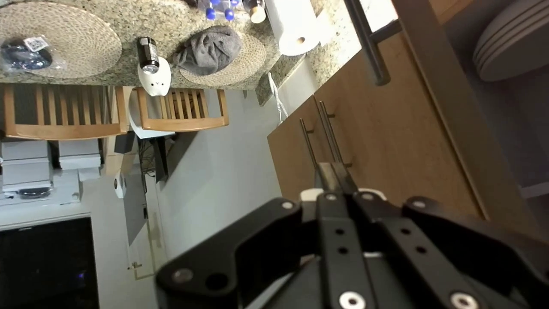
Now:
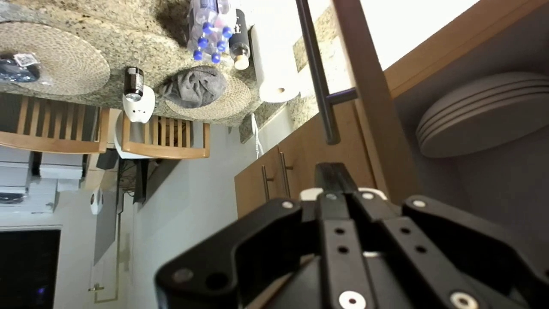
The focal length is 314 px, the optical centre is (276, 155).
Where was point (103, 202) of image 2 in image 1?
[127, 185]
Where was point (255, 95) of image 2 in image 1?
[270, 51]
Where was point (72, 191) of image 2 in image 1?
[94, 179]
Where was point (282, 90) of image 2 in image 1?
[302, 40]
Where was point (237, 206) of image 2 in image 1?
[275, 168]
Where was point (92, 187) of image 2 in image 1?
[113, 172]
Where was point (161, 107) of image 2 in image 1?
[176, 78]
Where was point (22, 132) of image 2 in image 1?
[43, 123]
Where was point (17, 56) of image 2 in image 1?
[27, 41]
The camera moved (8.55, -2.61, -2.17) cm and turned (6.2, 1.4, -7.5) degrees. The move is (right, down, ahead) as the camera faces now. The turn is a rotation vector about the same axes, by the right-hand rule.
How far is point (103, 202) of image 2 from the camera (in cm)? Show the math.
Same point in image 1: (127, 185)
Lens distortion: small
With the camera's turn undone = (127, 185) rotated by (-6.2, -1.4, 7.5) degrees = (110, 199)
Shift in x = 110 - 103 = 7 px, too small to triangulate
Estimated depth: about 325.7 cm
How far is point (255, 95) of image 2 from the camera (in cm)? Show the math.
Same point in image 1: (270, 51)
Lens distortion: small
With the camera's turn undone = (270, 51) rotated by (-6.2, -1.4, 7.5) degrees = (274, 87)
Shift in x = 274 - 255 = 19 px
Pixels from centre = 274 - 276 = -2 px
Depth = (focal length * move right - pixels from centre * move ahead) / shift = (314 * 8.55 - (-2) * (-2.17)) / 19 = (2684.7 - 4.34) / 19 = 2680.36 / 19 = 141.1 cm
